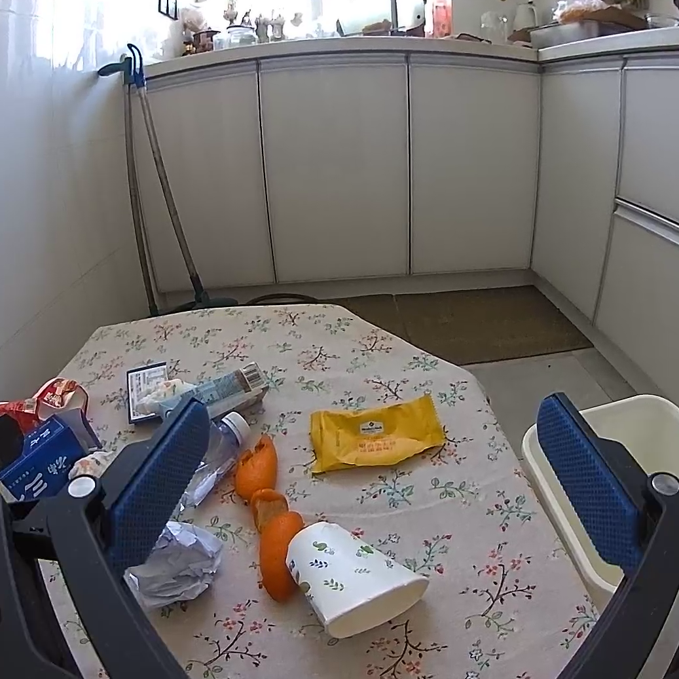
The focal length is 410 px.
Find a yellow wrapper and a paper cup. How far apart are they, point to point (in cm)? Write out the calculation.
Yellow wrapper: pixel (393, 433), depth ~ 39.4 cm
Paper cup: pixel (353, 587), depth ~ 20.1 cm
Difference in the image plane ~ 5.1 cm
Depth difference = 39.4 - 20.1 = 19.3 cm
Distance = sqrt(difference in the image plane**2 + depth difference**2) = sqrt(5.1**2 + 19.3**2) = 20.0 cm
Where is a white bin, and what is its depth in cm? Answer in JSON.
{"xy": [659, 435], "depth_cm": 39.4}
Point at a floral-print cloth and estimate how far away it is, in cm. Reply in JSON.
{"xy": [503, 613], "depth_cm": 21.3}
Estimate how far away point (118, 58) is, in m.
0.835
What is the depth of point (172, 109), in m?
0.956
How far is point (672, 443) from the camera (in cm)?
37.1
